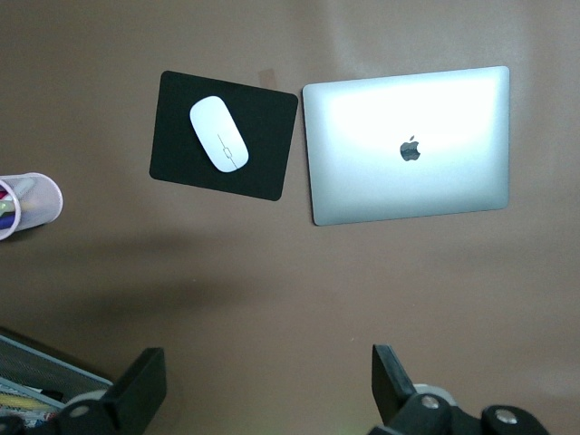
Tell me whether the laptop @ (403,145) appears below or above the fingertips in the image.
In the image, the laptop @ (403,145) is above the fingertips.
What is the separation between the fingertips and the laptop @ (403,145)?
Around 43.9 cm, I'd say.
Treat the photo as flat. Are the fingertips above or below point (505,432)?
The fingertips appear above point (505,432) in the photo.
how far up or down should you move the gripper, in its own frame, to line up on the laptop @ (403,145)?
Move 14.4 cm up.
